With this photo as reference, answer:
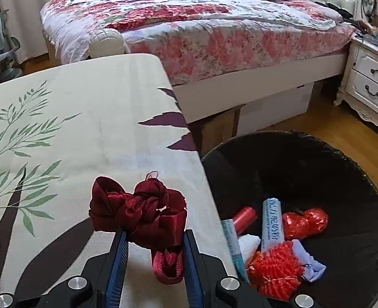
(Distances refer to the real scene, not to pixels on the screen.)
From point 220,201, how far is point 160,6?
0.721 meters

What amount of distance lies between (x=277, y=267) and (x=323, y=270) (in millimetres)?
73

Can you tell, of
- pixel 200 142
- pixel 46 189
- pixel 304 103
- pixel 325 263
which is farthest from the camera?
pixel 304 103

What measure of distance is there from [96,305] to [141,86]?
277mm

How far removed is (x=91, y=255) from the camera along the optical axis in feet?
0.441

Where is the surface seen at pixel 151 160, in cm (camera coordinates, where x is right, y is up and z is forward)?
(-3.1, -0.6, 20.1)

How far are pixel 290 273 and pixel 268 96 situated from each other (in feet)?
3.489

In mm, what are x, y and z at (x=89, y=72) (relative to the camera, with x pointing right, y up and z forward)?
(-148, 128, 343)

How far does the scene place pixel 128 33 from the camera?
0.616 m

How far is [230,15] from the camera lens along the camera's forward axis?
0.804 meters

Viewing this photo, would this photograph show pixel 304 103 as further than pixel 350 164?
Yes

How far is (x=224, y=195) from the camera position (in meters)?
0.317

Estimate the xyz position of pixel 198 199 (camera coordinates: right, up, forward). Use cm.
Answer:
(0.7, -3.2, 17.8)

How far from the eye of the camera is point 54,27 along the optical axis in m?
0.919

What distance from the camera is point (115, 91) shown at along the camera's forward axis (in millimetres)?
290

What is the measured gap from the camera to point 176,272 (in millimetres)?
101

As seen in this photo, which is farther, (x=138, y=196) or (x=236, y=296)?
(x=138, y=196)

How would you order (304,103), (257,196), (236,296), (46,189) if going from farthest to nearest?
(304,103)
(257,196)
(46,189)
(236,296)

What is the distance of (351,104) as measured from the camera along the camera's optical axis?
4.932 feet

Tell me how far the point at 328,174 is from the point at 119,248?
0.341 meters

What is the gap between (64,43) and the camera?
620mm

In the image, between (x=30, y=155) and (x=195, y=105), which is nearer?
(x=30, y=155)

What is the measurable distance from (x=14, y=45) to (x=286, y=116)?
2.495 metres
